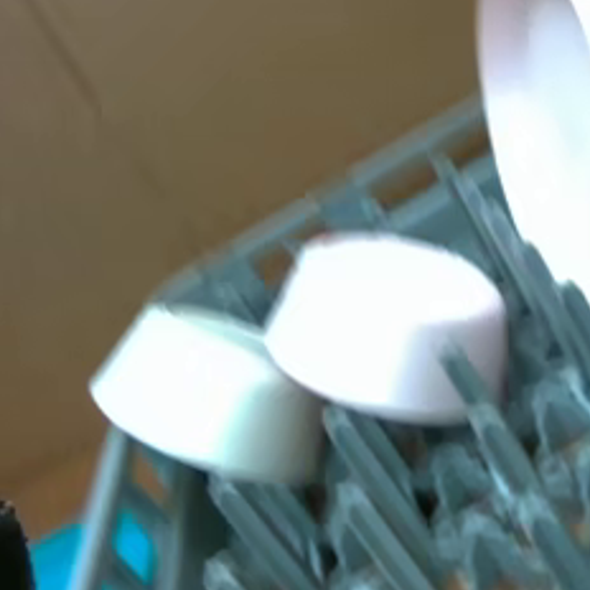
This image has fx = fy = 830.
The distance separating the small white cup at (385, 298) and the bowl at (560, 72) is roughly 14.9cm.
The estimated width of the small white cup at (385, 298) is 10.8cm.
The distance from the camera to the small white cup at (385, 298) comes out to 36.6cm.
